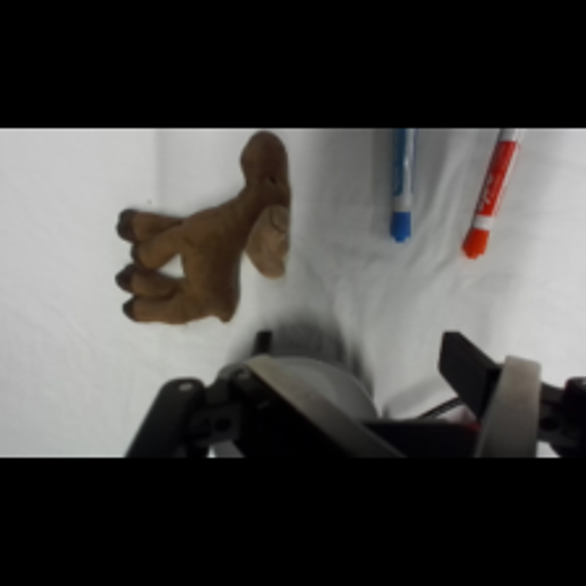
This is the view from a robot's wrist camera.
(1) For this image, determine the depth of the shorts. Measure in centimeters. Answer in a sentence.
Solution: I don't see any shorts in this image.
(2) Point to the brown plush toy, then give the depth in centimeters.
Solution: <202, 249>, 28.4 cm
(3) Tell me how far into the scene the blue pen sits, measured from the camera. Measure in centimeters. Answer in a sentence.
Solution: In camera coordinates, the blue pen has a depth of 30.0 cm.
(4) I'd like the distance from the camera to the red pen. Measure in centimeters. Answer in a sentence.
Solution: The estimated depth of the red pen from the camera is 29.7 cm.
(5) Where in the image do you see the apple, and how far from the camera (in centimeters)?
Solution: This photo doesn't show any apple.
